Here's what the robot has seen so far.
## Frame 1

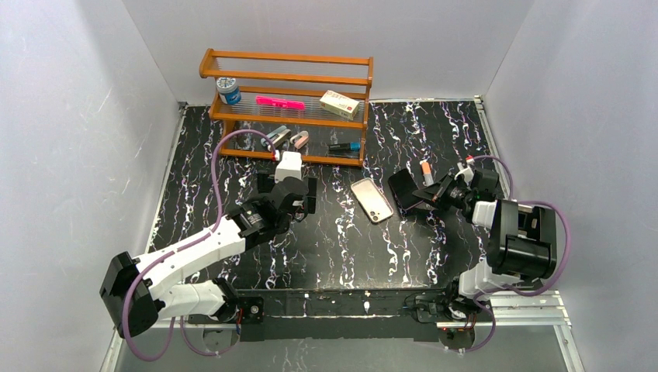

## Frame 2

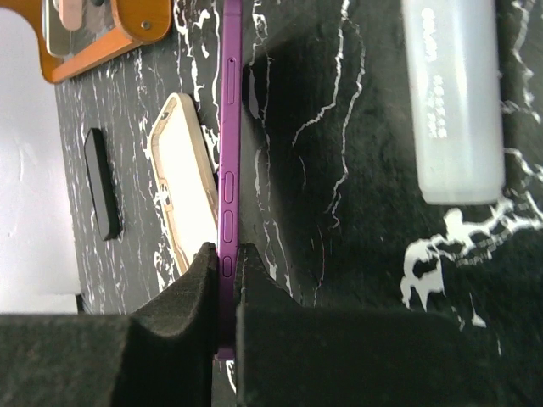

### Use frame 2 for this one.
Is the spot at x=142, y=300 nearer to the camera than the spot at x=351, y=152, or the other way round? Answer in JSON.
{"result": "spot at x=351, y=152"}

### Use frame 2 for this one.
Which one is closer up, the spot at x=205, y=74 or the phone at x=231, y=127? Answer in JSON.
{"result": "phone at x=231, y=127"}

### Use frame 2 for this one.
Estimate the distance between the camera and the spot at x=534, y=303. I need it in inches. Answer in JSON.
{"result_in": 4}

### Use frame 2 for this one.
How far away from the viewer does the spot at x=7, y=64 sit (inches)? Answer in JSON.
{"result_in": 29}

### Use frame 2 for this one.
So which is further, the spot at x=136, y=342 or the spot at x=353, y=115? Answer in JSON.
{"result": "spot at x=353, y=115"}

